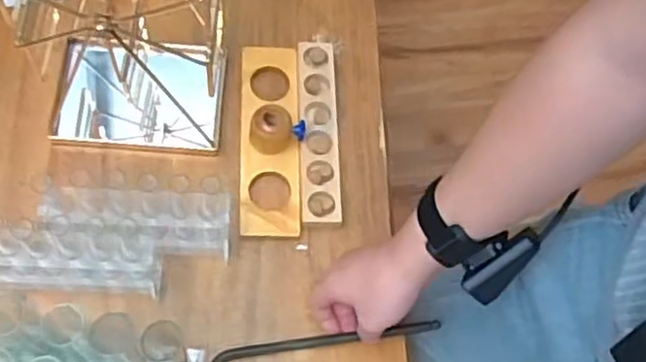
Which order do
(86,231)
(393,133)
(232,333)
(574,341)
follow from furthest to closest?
(393,133), (232,333), (86,231), (574,341)

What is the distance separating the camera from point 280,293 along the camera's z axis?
0.725 m

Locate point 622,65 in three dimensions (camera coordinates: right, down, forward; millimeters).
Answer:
(176, -68, 413)

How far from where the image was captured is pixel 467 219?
0.530 meters

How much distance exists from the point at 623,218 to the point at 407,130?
109.0 centimetres

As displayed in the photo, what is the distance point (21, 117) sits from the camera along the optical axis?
0.759m

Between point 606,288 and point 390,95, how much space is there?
3.803 feet

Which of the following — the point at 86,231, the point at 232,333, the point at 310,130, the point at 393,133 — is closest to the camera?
the point at 86,231

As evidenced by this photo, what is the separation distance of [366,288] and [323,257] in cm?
15.9

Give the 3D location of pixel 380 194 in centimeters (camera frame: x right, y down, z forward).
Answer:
(6.5, 1.6, 79.4)

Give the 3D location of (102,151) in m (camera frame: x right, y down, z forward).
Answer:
(-0.240, -0.032, 0.747)

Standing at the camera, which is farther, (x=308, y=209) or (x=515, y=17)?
(x=515, y=17)

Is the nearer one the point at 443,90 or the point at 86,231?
the point at 86,231

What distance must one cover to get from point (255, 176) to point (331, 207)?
0.090 meters

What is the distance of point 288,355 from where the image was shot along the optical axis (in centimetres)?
68.7

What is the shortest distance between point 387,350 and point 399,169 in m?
0.954

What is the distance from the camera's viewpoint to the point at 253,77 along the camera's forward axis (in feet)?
2.621

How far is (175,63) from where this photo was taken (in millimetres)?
878

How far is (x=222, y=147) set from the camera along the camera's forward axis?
76.3 centimetres

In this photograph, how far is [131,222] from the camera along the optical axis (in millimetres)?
641

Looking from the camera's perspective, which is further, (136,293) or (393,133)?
(393,133)

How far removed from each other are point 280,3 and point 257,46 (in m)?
0.075

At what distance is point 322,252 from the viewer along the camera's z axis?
0.739m
